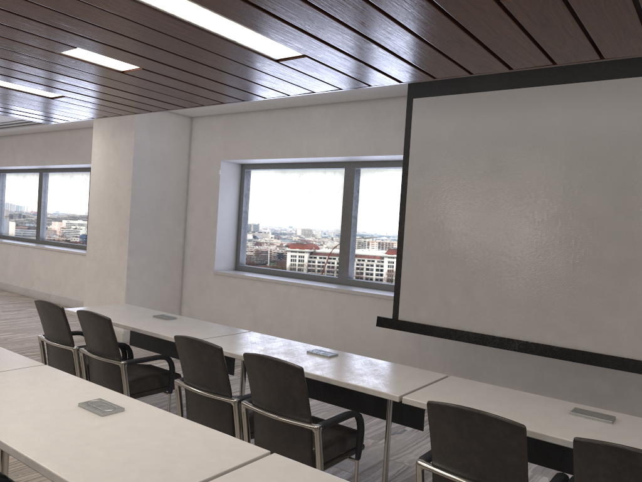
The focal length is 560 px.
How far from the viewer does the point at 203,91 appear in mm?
3933

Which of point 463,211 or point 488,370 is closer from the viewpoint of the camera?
point 463,211

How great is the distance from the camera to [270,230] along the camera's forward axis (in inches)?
282

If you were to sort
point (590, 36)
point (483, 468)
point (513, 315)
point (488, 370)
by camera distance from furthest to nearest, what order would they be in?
point (488, 370) → point (513, 315) → point (590, 36) → point (483, 468)

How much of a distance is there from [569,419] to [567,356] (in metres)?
1.71

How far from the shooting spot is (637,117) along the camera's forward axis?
12.5 feet

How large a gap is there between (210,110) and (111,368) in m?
4.14

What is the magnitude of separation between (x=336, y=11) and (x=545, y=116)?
2.44 meters

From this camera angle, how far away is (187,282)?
7.46 meters

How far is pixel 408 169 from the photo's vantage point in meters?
4.83

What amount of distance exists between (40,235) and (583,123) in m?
9.77

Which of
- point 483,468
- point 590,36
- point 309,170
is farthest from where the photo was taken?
point 309,170

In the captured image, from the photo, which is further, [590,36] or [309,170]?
[309,170]

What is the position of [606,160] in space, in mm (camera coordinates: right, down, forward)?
(2009, -568, 3912)

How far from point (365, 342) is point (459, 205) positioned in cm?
195

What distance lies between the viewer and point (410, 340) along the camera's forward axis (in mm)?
5489

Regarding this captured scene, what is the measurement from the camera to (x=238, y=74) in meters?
3.41

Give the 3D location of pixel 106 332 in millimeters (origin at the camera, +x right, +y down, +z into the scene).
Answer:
(-1341, 570, 3482)

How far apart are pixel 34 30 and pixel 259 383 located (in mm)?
2110

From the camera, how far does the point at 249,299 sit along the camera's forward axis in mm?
6779

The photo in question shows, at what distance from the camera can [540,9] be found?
2177mm

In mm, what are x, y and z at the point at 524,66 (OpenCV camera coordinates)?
(1058, -909, 2892)

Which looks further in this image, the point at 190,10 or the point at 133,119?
the point at 133,119
